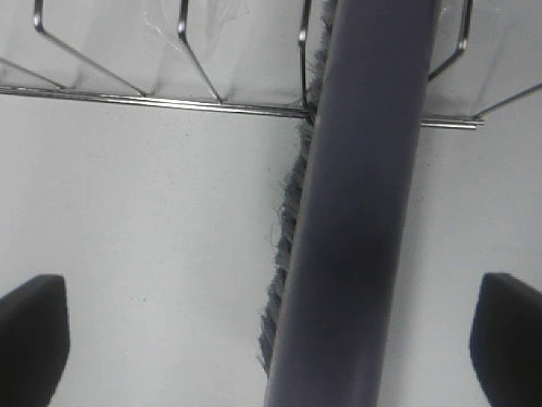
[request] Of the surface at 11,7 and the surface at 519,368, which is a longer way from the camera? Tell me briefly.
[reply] Looks like the surface at 11,7.
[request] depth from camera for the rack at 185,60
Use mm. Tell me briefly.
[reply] Maybe 251 mm.
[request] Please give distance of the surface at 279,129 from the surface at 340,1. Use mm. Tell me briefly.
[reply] Around 96 mm, point to point.
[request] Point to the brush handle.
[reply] 357,201
